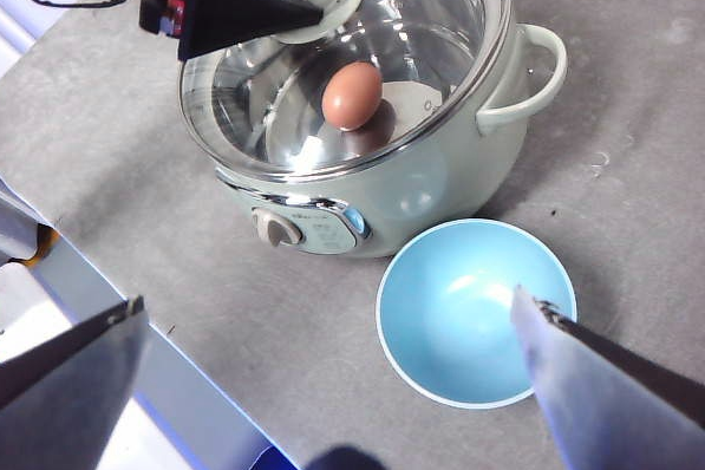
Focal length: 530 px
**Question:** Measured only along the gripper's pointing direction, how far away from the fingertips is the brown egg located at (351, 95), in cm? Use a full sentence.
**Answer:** Only counting the approach direction, the brown egg located at (351, 95) is forward of the fingertip plane by 29.1 cm.

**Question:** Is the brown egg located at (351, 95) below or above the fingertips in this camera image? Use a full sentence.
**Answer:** In the camera image, the brown egg located at (351, 95) is above the fingertips.

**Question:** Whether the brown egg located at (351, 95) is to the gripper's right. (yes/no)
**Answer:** Yes

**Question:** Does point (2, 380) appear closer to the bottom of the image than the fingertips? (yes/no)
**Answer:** Yes.

